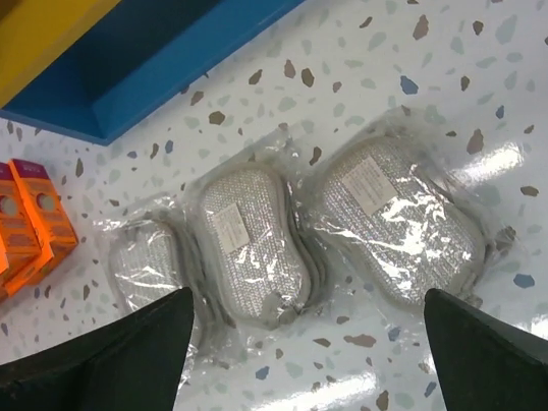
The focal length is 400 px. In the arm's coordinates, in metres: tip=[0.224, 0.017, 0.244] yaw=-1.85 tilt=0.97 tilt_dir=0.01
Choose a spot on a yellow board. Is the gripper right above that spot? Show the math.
Yellow board: at (37, 30)
Spot straight below the gripper: (397, 280)
Gap right in the picture ~ -0.289 m
Gap up in the picture ~ 0.214 m
Picture right, in the arm's axes = (cos(yaw), sin(yaw)) = (cos(-1.85), sin(-1.85)) = (-0.276, -0.961)
Picture up, in the arm's axes = (-sin(yaw), cos(yaw)) = (0.961, -0.276)
Move = gap right * picture right + gap up * picture up = -0.289 * (-0.276, -0.961) + 0.214 * (0.961, -0.276) = (0.285, 0.219) m
Goal = tip + move = (0.224, 0.017) + (0.285, 0.219) = (0.509, 0.236) m
Length of the move = sqrt(0.285**2 + 0.219**2) = 0.359 m
Lined up (within 0.02 m)? 0.359 >= 0.02, so no
